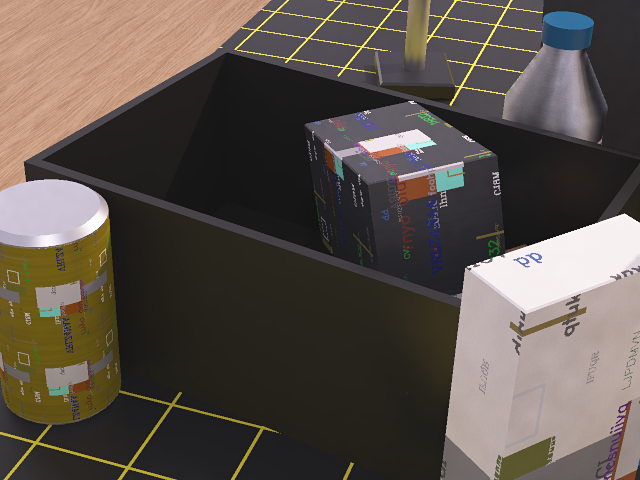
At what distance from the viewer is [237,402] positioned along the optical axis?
64.1 centimetres

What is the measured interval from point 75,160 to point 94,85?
96.37 inches

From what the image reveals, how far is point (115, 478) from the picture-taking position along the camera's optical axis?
600mm

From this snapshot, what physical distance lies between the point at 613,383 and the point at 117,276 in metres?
0.28

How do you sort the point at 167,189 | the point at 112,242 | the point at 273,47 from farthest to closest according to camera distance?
1. the point at 273,47
2. the point at 167,189
3. the point at 112,242

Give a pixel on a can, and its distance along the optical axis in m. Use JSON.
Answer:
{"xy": [57, 303], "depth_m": 0.588}

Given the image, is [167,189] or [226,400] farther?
[167,189]

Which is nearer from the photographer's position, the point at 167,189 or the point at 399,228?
the point at 399,228

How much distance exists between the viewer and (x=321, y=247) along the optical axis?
0.79 meters

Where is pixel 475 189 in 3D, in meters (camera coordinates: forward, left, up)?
(0.594, -0.080, 0.026)

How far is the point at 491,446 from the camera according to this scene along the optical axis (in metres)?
0.48

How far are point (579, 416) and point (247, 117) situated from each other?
381 mm

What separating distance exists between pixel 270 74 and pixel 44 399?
10.77 inches

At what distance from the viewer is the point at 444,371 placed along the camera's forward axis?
0.56 m

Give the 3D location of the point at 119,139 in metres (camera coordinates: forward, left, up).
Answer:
(0.701, 0.122, 0.061)

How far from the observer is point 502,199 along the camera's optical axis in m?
0.72

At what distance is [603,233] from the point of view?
489 millimetres

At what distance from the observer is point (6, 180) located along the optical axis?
259.6cm
